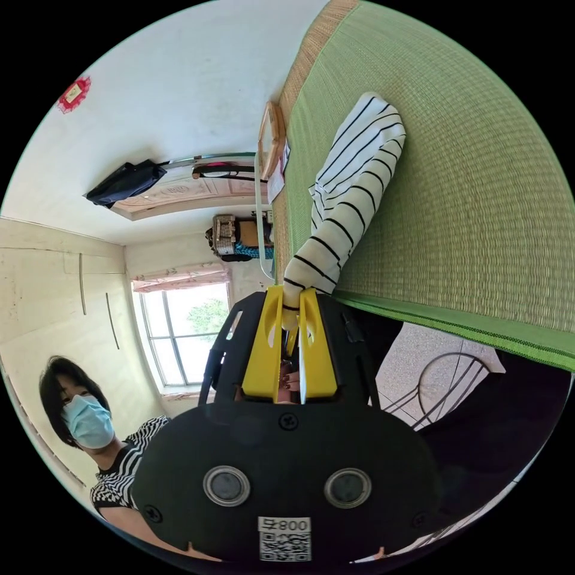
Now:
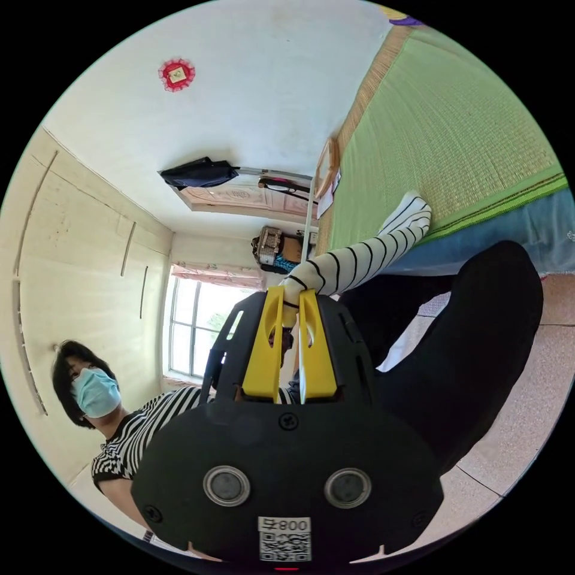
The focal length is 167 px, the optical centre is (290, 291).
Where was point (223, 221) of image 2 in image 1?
[169, 222]
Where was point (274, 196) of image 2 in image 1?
[216, 182]
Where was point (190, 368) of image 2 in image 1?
[184, 378]
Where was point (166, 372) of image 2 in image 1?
[163, 390]
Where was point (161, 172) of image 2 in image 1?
[86, 195]
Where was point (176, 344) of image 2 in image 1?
[162, 359]
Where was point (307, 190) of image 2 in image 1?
[251, 170]
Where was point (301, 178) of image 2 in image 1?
[242, 156]
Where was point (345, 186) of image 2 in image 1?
[298, 161]
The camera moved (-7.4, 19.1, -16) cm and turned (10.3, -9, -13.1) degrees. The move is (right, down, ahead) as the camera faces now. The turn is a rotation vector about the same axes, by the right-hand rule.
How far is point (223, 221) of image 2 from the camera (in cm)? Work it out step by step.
In image 1: (169, 222)
Lens distortion: too large to triangulate
Depth ≈ 253.1 cm
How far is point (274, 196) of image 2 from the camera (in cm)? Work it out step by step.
In image 1: (216, 182)
Lens distortion: too large to triangulate
Depth ≈ 177.6 cm
